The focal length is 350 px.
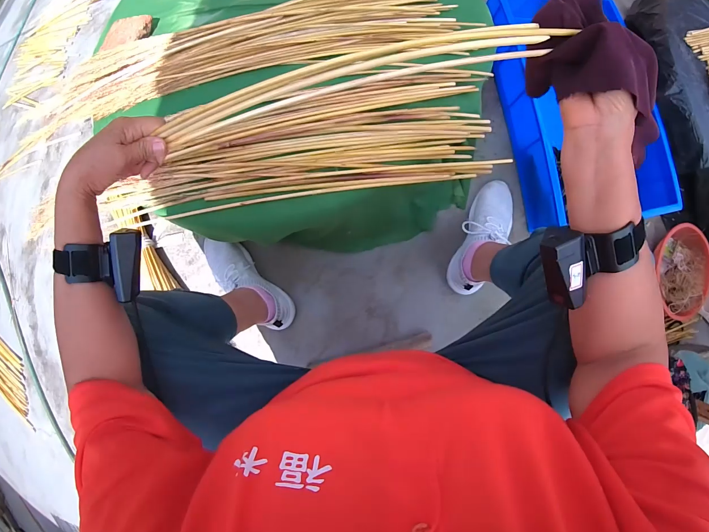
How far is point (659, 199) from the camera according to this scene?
0.596 m

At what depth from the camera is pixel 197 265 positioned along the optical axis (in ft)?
2.507

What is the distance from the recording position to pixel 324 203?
559mm

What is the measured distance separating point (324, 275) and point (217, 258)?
0.239m

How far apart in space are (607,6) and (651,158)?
1.499ft

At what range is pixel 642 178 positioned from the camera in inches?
24.91

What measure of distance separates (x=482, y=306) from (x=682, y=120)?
28.70 inches

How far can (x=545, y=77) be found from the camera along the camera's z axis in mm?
235

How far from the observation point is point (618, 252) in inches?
8.42

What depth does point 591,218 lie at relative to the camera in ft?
0.739

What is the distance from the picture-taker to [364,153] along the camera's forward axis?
0.531 metres

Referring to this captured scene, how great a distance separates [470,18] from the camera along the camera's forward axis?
0.528 meters

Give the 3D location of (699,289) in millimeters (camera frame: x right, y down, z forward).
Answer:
(968, 103, 625)

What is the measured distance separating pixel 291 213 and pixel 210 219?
0.145 metres

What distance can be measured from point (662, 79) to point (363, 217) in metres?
0.851

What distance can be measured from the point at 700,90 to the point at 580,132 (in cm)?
83.0

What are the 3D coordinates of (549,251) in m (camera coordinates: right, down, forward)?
(0.141, -0.009, 0.225)

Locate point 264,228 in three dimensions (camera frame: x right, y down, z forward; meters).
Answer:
(-0.155, -0.061, 0.579)
